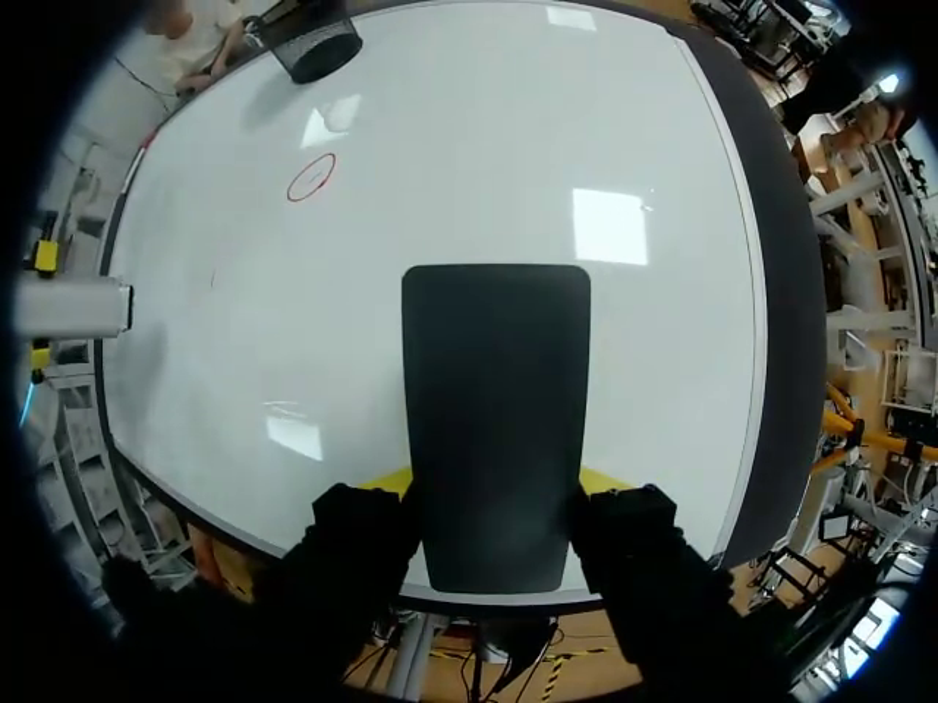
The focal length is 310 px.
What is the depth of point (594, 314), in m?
0.172
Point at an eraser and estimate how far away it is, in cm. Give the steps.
Pixel: (497, 425)
Edge pixels: (408, 429), (584, 429)
Size in pixels = 584 - 408 = 176 px
Actual size: about 4.9 cm
Distance = focal length * actual size / size in pixels = 310 * 4.9 / 176 = 8.6 cm
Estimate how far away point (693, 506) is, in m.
0.173
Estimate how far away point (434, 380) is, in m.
0.079
